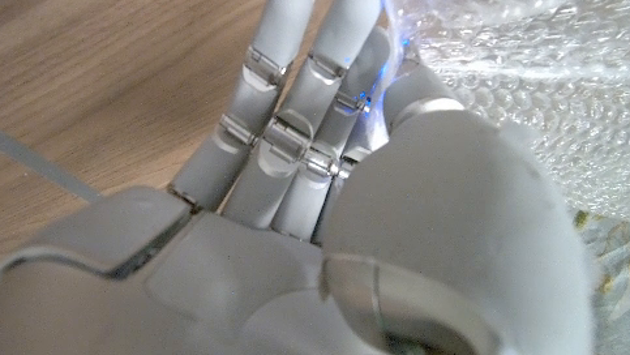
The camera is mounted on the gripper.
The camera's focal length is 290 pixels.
1. If I'm looking through this camera, how far away is the spot at pixel (x=167, y=77)? Tell me briefly.
253 millimetres or so.
2. Compute the depth of the spot at pixel (x=155, y=119) in camera coordinates. Tell me briefly.
Looks like 276 millimetres.
3. Estimate the distance between the camera and the spot at pixel (x=484, y=216). Tell me briefly.
Approximately 54 millimetres.
4. Please report the distance between the lens and the spot at pixel (x=260, y=161). Tell me briefly.
Maybe 97 millimetres.
